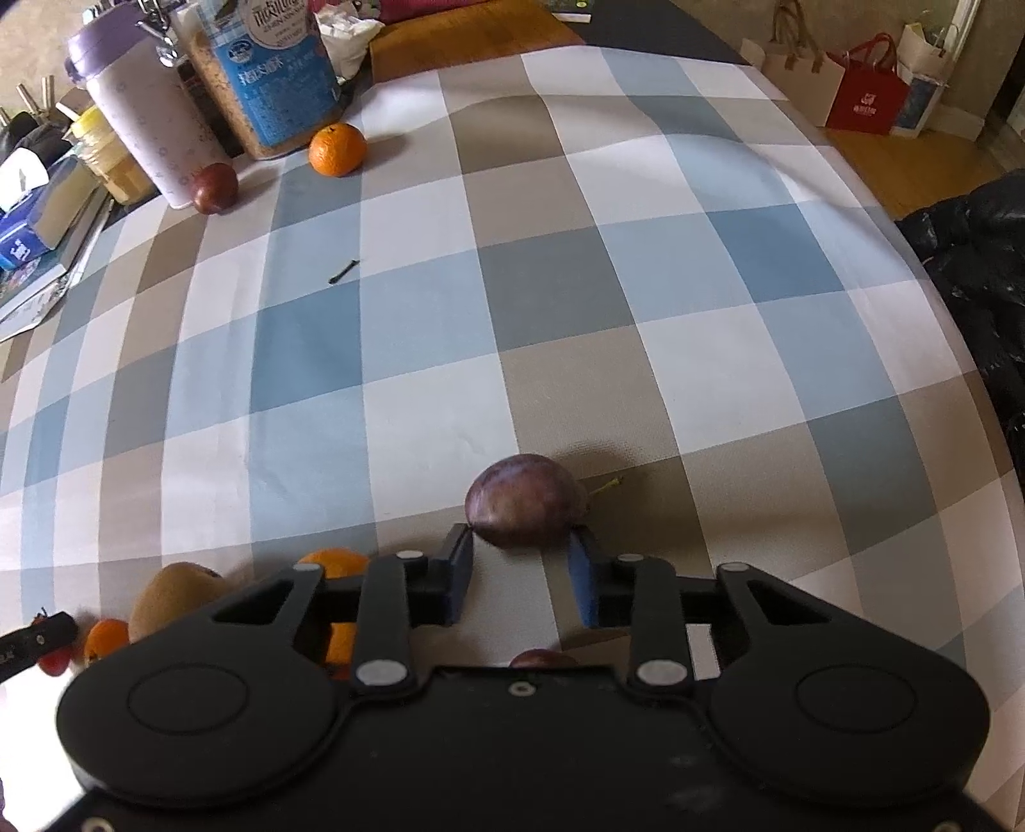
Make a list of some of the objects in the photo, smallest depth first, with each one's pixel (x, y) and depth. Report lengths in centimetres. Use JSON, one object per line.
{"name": "brown kiwi", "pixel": [178, 589], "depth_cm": 14.4}
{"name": "orange fruit", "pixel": [338, 149], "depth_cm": 25.4}

